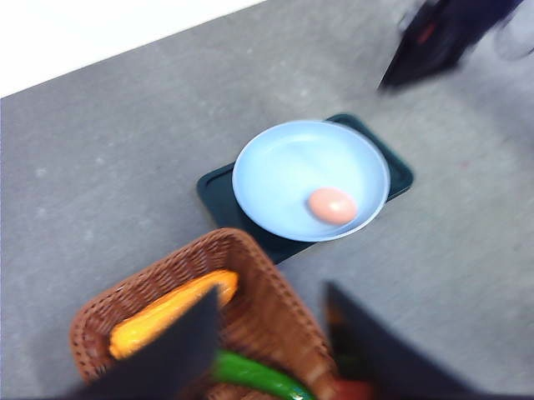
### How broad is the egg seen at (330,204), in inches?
1.7 inches or so.

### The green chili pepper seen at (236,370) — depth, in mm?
352 millimeters.

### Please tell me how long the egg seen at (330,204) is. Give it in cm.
My estimate is 6.2 centimeters.

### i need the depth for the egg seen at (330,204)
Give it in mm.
The egg seen at (330,204) sits about 468 millimeters away.

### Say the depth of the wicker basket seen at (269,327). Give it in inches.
15.7 inches, roughly.

